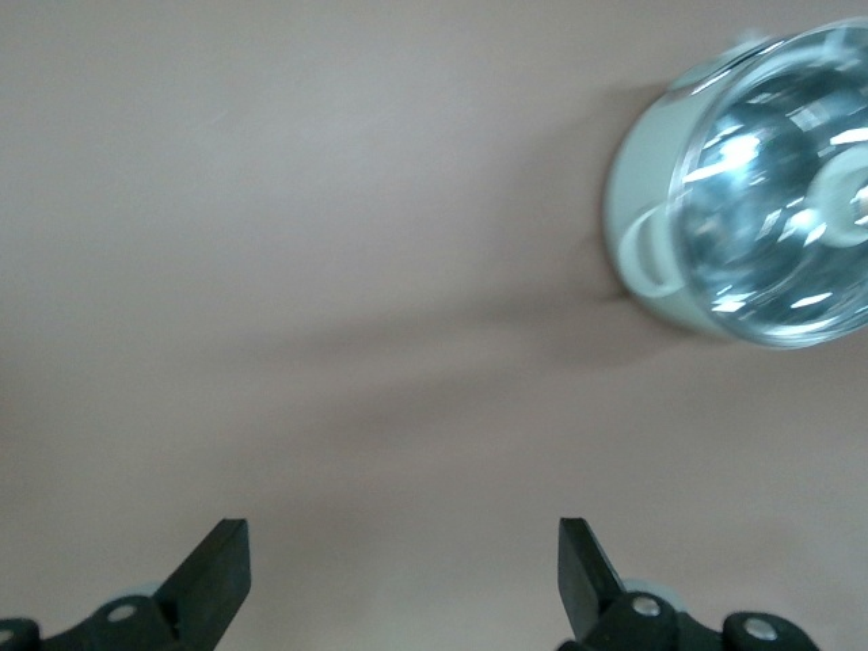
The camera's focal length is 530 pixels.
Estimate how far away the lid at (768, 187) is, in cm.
40.2
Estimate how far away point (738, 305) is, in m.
0.44
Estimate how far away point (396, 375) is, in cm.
53.2
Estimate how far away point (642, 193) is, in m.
0.43
